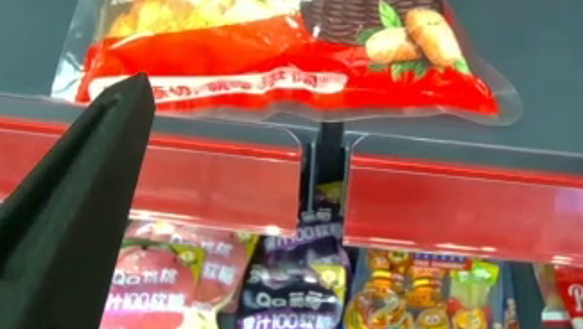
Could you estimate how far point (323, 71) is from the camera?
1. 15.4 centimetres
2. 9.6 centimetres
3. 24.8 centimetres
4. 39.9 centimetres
3

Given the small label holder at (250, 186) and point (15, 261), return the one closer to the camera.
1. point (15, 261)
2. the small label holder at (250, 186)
1

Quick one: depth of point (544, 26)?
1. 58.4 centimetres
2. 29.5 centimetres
2

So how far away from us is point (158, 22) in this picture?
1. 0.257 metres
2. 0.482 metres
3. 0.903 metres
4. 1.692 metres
1

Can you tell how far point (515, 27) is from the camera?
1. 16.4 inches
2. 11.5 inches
2

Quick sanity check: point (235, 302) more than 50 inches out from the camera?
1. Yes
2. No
2

